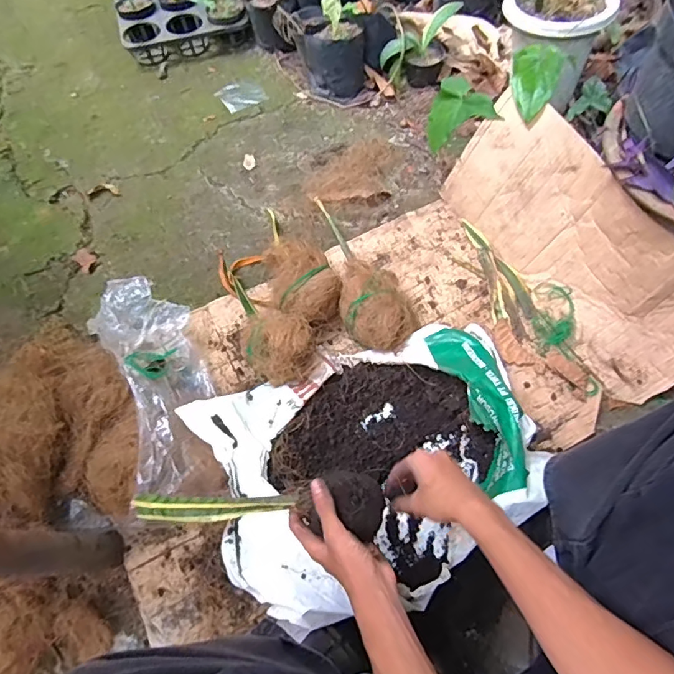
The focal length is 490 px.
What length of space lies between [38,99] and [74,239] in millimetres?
518

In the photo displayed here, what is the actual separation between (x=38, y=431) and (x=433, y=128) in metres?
0.841

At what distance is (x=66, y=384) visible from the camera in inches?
29.94

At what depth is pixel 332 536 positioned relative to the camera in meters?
0.503

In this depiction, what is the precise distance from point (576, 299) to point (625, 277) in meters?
0.080

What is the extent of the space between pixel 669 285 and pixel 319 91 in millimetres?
879

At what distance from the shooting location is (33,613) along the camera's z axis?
62.4 cm

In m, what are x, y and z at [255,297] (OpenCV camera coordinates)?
(-0.144, -0.071, 0.899)

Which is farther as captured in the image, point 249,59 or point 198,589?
point 249,59

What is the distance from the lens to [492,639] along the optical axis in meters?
0.605

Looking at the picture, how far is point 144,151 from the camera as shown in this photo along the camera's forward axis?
1.147m

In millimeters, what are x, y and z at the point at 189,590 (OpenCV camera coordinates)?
(-198, 343, 673)

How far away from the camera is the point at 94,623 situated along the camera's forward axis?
0.654 metres

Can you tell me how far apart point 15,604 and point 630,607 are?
0.688 metres

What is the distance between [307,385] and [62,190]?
749 millimetres

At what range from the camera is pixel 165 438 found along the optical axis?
2.308 ft

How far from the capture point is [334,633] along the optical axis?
1.933 feet

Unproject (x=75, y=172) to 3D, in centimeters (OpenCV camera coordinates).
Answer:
(-57.0, -36.0, 112.7)

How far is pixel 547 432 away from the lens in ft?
2.381

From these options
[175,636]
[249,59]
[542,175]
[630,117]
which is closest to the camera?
[175,636]

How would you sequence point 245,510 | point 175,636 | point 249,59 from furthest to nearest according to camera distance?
point 249,59 > point 175,636 > point 245,510

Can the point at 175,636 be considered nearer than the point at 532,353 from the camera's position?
Yes

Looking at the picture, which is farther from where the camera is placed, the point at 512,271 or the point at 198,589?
the point at 512,271
